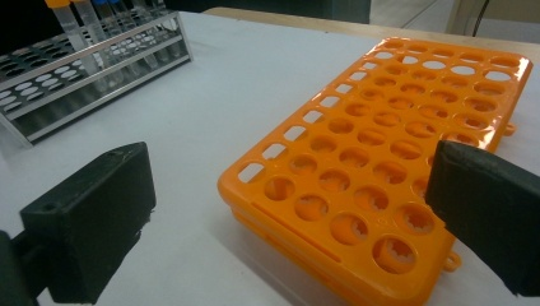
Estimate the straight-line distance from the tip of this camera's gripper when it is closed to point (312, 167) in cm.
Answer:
6.1

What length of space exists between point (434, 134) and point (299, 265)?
117mm

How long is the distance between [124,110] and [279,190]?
0.907 feet

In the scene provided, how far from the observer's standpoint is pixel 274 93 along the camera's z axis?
326 mm

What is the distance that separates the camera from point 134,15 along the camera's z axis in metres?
0.40

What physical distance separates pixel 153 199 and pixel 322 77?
11.52 inches

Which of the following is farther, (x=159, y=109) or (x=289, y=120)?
(x=159, y=109)

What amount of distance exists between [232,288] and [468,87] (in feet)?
0.72

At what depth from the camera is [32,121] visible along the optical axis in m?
0.32

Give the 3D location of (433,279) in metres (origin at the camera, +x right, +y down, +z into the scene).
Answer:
(0.068, 0.053, 0.114)

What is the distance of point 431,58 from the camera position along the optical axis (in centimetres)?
24.4

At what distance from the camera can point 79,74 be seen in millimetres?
341

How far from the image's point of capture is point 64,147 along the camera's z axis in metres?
0.31

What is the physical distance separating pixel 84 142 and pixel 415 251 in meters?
0.34

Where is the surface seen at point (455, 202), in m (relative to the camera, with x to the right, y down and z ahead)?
(0.047, 0.013, 0.070)

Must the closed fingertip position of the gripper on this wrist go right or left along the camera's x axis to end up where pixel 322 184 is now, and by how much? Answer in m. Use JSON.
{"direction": "right", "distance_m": 0.022}

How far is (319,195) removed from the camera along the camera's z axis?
15.1cm

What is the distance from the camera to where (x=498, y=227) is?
0.06 metres

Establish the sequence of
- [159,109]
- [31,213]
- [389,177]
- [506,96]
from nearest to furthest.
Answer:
[31,213], [389,177], [506,96], [159,109]

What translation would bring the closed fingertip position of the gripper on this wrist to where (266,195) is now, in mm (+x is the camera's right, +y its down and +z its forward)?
(-10, 18, 46)

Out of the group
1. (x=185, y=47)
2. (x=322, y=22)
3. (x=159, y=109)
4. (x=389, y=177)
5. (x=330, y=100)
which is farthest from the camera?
(x=322, y=22)

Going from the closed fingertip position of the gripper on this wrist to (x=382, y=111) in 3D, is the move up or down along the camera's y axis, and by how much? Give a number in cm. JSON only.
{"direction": "up", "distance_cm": 3.6}

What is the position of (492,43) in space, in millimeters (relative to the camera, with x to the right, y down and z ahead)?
(308, -151, 381)

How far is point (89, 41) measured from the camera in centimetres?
34.0

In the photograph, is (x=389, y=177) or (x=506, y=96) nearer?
(x=389, y=177)

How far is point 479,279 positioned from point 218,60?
38.9 centimetres
